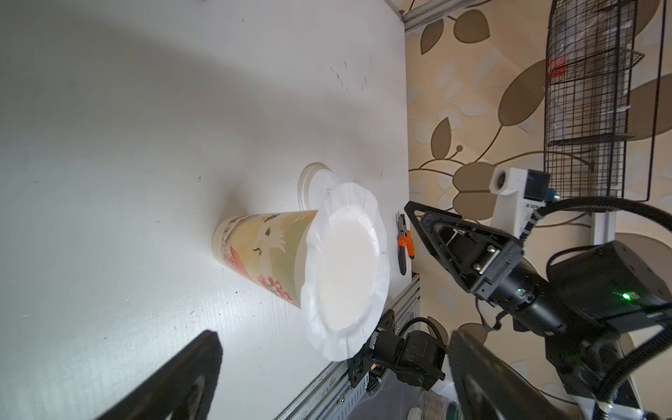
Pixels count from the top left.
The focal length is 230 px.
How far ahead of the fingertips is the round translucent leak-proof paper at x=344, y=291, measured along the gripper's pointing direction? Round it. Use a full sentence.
Projected onto the approach axis, the distance from the fingertips to the round translucent leak-proof paper at x=344, y=291 comes to 6 cm.

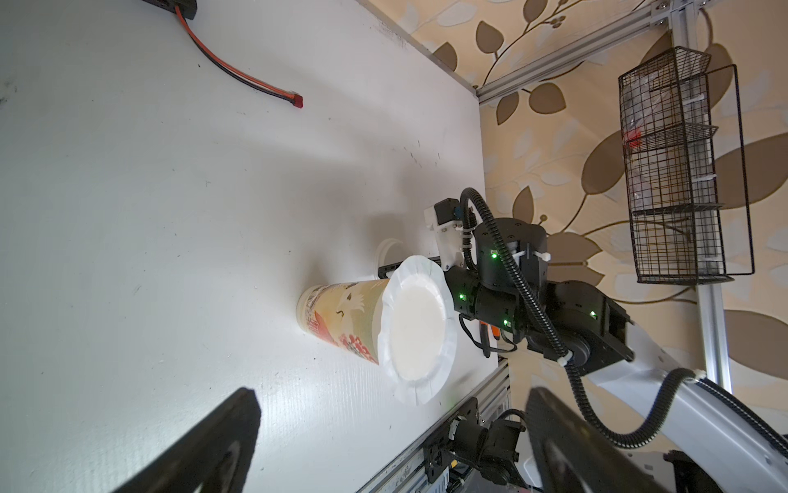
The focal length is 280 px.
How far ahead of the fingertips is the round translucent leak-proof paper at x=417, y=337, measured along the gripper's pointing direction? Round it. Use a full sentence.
Projected onto the approach axis, the distance from the fingertips to the round translucent leak-proof paper at x=417, y=337 comes to 12 cm.

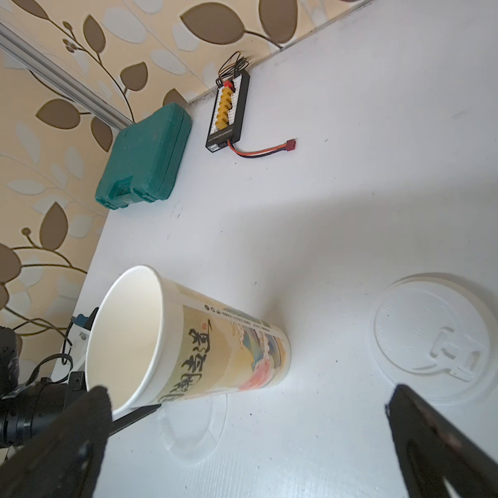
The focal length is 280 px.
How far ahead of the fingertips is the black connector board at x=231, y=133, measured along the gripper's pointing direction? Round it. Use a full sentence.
Projected onto the approach axis, the distance from the fingertips to the black connector board at x=231, y=133 comes to 42 cm.

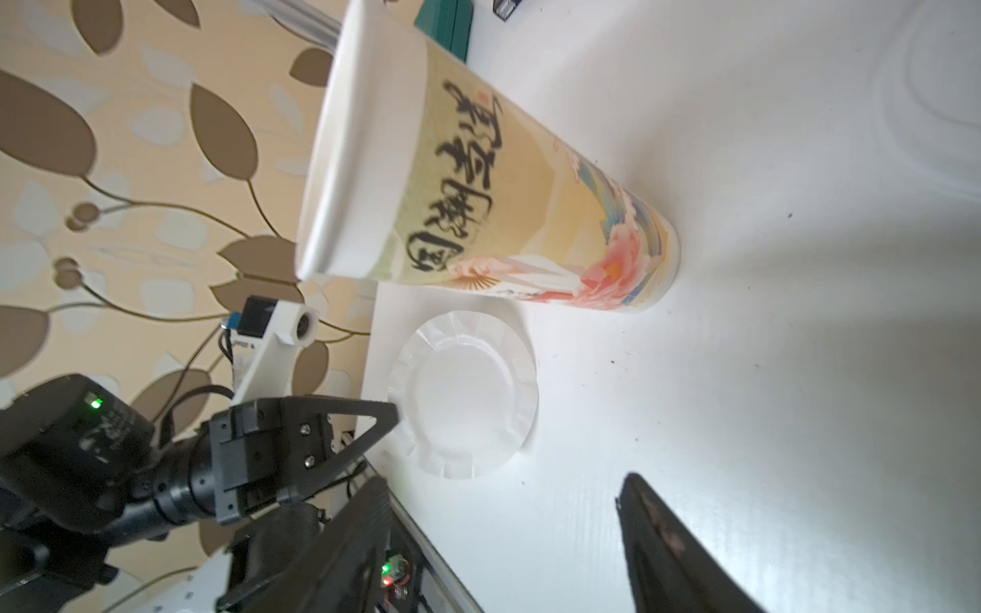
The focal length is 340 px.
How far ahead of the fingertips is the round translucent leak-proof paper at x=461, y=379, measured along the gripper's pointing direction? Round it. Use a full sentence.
Projected onto the approach axis, the distance from the fingertips to the round translucent leak-proof paper at x=461, y=379 comes to 20 cm.

